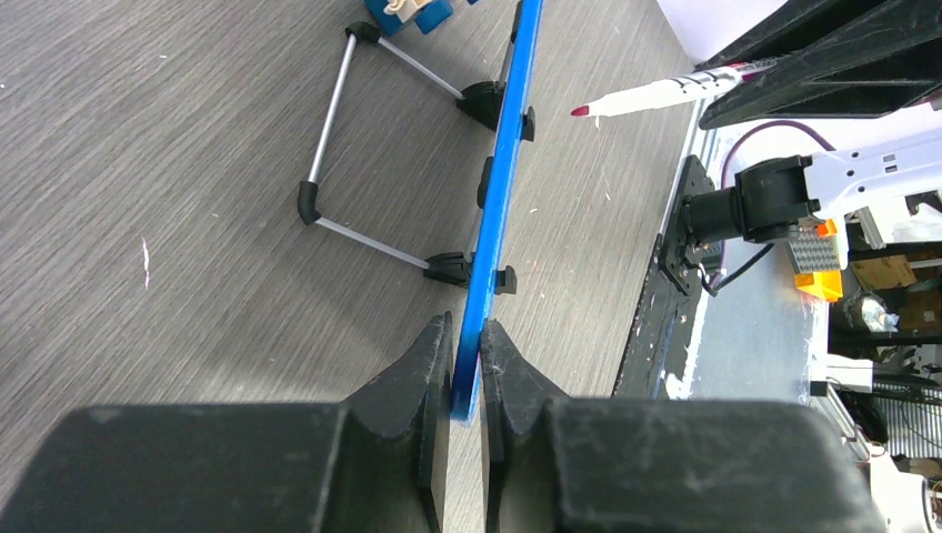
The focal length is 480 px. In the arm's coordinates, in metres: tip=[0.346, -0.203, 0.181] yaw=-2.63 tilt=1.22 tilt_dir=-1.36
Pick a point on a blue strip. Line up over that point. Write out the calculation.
Blue strip: at (479, 305)
Where the gripper would land: (287, 355)
Gap right in the image ≈ -0.006 m, after correcting for the viewing angle (in raw pixels, the point is right of the landing spot)
Gap up in the image ≈ 0.004 m
Image right, in the arm's axes = (cos(yaw), sin(yaw)) = (cos(-2.63), sin(-2.63)) = (-0.872, -0.490)
Image up, in the arm's axes = (-sin(yaw), cos(yaw)) = (0.490, -0.872)
Move = gap right × image right + gap up × image up = -0.006 × (-0.872, -0.490) + 0.004 × (0.490, -0.872) = (0.007, -0.001) m
Goal = tip + move = (0.346, -0.203) + (0.007, -0.001) = (0.353, -0.204) m
Length of the move = √(0.007² + (-0.001)²) = 0.007 m
Lined up already (within 0.02 m)? 0.007 < 0.02, so yes
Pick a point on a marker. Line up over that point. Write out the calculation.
Marker: at (681, 89)
Where the gripper would land: (287, 355)
Gap right in the image ≈ 0.074 m
Gap up in the image ≈ 0.093 m
Image right, in the arm's axes = (cos(yaw), sin(yaw)) = (cos(-2.63), sin(-2.63)) = (-0.872, -0.490)
Image up, in the arm's axes = (-sin(yaw), cos(yaw)) = (0.490, -0.872)
Move = gap right × image right + gap up × image up = 0.074 × (-0.872, -0.490) + 0.093 × (0.490, -0.872) = (-0.019, -0.117) m
Goal = tip + move = (0.346, -0.203) + (-0.019, -0.117) = (0.327, -0.320) m
Length of the move = √((-0.019)² + (-0.117)²) = 0.119 m
Lined up already (within 0.02 m)? 0.119 ≥ 0.02, so no
